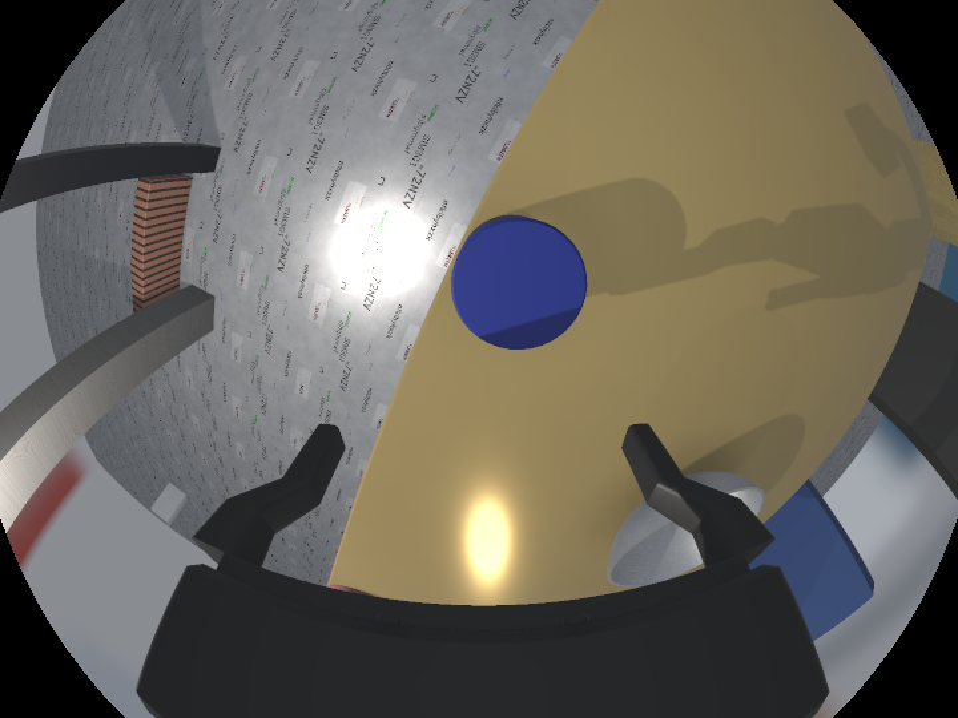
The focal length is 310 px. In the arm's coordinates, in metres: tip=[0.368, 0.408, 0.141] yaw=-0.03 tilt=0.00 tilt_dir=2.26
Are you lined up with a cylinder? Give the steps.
Cylinder: at (518, 282)
Where the gripper would land: (483, 346)
Gap right in the picture: about 0.013 m
Gap up in the picture: about 0.045 m
Picture right, in the arm's axes = (cos(yaw), sin(yaw)) = (cos(-0.03), sin(-0.03)) = (1.000, -0.030)
Picture up, in the arm's axes = (-sin(yaw), cos(yaw)) = (0.030, 1.000)
Move = gap right * picture right + gap up * picture up = 0.013 * (1.000, -0.030) + 0.045 * (0.030, 1.000) = (0.014, 0.045) m
New position = tip + move = (0.368, 0.408) + (0.014, 0.045) = (0.382, 0.453) m
Distance to move = sqrt(0.014^2 + 0.045^2) = 0.047 m
Lined up (within 0.02 m)? 0.047 >= 0.02, so no
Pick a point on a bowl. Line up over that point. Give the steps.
Bowl: at (669, 541)
Where the gripper would land: (483, 346)
Gap right in the picture: about 0.198 m
Gap up in the picture: about -0.214 m
Picture right, in the arm's axes = (cos(yaw), sin(yaw)) = (cos(-0.03), sin(-0.03)) = (1.000, -0.030)
Picture up, in the arm's axes = (-sin(yaw), cos(yaw)) = (0.030, 1.000)
Move = gap right * picture right + gap up * picture up = 0.198 * (1.000, -0.030) + (-0.214) * (0.030, 1.000) = (0.192, -0.220) m
New position = tip + move = (0.368, 0.408) + (0.192, -0.220) = (0.560, 0.188) m
Distance to move = sqrt(0.192^2 + (-0.220)^2) = 0.292 m
Lined up before the move (within 0.02 m)? 0.292 >= 0.02, so no
